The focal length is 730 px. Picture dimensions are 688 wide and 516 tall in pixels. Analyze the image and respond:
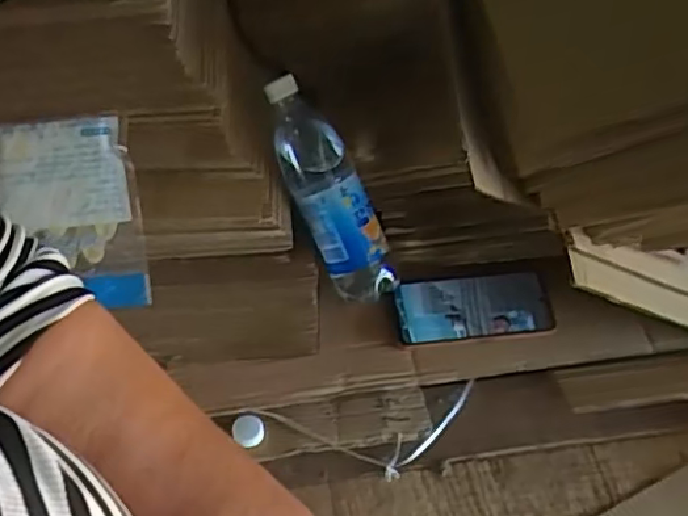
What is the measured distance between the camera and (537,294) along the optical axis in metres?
0.773

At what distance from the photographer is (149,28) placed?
61.1 centimetres

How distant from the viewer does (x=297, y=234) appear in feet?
2.369

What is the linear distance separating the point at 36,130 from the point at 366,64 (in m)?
0.328

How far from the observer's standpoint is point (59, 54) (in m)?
0.618

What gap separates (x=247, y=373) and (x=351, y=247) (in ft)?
0.527

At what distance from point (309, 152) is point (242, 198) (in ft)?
0.294

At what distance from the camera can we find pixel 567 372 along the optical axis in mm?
784

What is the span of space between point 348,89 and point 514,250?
24.1 cm

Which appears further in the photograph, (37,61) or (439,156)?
(439,156)

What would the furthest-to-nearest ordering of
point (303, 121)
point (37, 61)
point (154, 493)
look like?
1. point (303, 121)
2. point (37, 61)
3. point (154, 493)

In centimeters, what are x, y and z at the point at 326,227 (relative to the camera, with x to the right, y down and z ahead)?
(-1.7, -2.9, 70.5)

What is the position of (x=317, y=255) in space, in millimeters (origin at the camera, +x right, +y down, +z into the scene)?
(-27, -3, 734)

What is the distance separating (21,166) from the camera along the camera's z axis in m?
0.643

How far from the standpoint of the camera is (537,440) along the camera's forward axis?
757mm

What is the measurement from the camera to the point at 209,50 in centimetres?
73.8

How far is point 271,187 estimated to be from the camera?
0.692m

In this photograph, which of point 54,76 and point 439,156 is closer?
point 54,76

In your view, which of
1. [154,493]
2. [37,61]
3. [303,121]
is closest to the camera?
[154,493]

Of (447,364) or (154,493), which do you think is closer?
(154,493)

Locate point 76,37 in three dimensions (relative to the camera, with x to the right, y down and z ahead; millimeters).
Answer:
(-224, -185, 606)

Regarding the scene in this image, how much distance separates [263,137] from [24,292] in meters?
0.412

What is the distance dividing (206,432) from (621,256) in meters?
0.507
